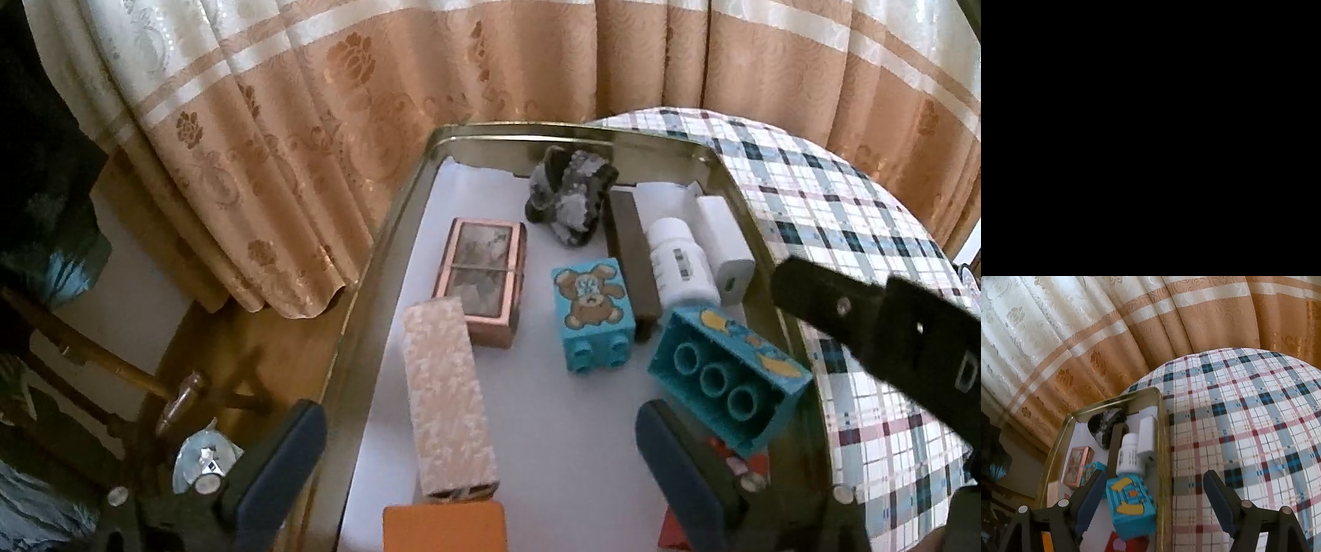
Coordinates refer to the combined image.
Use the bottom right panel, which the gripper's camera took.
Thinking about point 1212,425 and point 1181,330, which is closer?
point 1212,425

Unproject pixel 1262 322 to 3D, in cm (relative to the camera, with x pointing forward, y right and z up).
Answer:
(27.6, 29.1, 25.6)

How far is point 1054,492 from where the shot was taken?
0.16 m

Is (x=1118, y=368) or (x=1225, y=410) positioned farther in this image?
(x=1118, y=368)

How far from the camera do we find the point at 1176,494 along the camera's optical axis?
16.1 cm

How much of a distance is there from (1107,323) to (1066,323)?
116mm

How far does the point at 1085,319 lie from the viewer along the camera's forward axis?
377 mm

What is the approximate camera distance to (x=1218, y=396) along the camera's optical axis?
232 millimetres

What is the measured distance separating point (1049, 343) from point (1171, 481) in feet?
1.88

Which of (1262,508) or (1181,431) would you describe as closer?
(1262,508)

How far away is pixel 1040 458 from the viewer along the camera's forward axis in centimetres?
98.8

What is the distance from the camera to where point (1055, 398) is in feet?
1.92

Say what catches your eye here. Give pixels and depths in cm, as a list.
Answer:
- red block (1125, 551): 9.8 cm
- teal brick (1132, 506): 11.5 cm
- plaid cloth (1266, 446): 14.7 cm

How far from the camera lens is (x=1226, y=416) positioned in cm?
20.1

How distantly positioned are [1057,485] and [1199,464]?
0.641ft

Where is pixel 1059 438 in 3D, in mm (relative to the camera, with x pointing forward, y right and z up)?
(250, -171, -43)

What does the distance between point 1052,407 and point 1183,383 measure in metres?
0.59

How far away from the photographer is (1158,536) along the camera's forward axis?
95 mm
